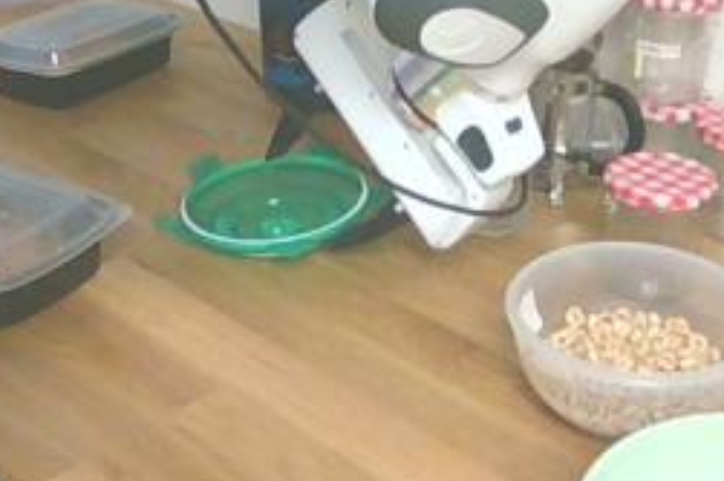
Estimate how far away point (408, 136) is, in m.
0.807
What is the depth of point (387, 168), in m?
0.825
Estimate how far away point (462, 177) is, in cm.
77.9
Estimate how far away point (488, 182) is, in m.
0.763
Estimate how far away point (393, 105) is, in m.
0.808
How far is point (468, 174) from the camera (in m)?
0.776
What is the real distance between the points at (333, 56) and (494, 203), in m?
0.161
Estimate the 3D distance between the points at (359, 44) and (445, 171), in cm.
11.1
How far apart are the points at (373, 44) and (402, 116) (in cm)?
5.4
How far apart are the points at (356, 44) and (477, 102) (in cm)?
11.4
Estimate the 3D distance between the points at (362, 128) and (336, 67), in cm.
4.8
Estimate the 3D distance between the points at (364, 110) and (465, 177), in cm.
9.8
